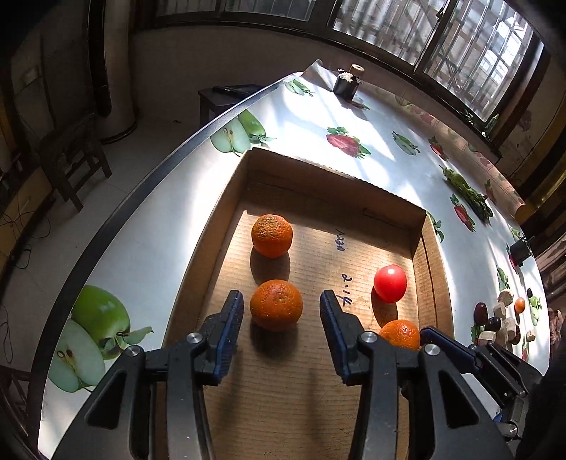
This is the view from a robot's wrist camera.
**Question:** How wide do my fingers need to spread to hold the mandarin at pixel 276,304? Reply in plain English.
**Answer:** The mandarin at pixel 276,304 has a width of 3.2 centimetres.

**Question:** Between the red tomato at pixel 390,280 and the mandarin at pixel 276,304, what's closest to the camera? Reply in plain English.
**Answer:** Between the red tomato at pixel 390,280 and the mandarin at pixel 276,304, the one closer to the camera is the mandarin.

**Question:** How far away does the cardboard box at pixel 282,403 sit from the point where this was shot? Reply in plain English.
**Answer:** The camera sees the cardboard box at pixel 282,403 at a depth of 11.4 centimetres.

